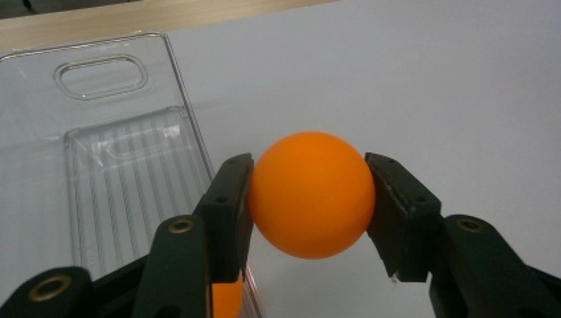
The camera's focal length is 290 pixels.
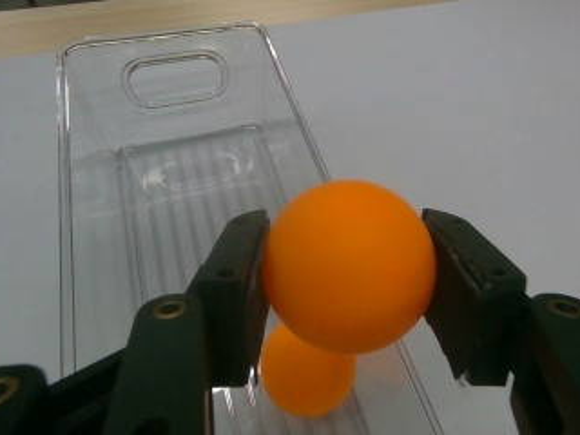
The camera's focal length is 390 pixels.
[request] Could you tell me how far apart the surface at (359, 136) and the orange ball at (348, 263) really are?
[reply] 212 mm
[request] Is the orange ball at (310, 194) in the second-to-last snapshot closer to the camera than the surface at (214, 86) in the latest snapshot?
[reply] yes
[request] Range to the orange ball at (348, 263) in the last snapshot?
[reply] 71 mm
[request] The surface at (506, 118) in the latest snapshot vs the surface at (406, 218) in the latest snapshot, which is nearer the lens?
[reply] the surface at (406, 218) in the latest snapshot
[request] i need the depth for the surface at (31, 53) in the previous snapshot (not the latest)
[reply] 175 mm
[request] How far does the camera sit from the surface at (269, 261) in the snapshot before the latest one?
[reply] 194 mm
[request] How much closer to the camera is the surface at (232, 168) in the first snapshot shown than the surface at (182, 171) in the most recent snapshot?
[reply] 164 mm
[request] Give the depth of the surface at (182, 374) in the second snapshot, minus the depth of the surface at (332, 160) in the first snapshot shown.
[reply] -23 mm
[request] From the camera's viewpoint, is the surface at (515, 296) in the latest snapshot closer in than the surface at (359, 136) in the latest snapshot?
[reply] yes
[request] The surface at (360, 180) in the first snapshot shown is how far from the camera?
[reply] 74 mm
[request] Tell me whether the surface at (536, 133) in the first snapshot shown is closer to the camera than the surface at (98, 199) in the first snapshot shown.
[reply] no
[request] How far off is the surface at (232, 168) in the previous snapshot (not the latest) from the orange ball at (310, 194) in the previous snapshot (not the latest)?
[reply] 25 mm
